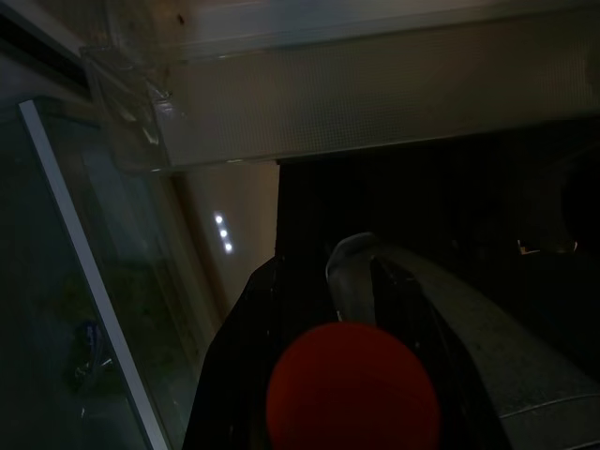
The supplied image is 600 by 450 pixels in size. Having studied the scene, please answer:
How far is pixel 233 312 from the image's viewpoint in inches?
3.19

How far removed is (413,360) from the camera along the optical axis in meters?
0.068

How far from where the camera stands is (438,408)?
0.064 m

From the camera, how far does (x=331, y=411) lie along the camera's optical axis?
0.196 ft

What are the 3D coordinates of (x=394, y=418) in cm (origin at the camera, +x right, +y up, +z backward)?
(1.5, -3.1, -5.9)

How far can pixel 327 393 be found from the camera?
0.201 feet

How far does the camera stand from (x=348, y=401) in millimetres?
60

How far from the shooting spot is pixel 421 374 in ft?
0.218

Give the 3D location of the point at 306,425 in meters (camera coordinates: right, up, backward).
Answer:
(0.001, -0.031, -0.059)

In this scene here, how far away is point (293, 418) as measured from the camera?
0.195ft

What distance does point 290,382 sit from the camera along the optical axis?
0.207ft

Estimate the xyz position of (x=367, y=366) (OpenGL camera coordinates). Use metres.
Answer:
(0.011, -0.024, -0.064)
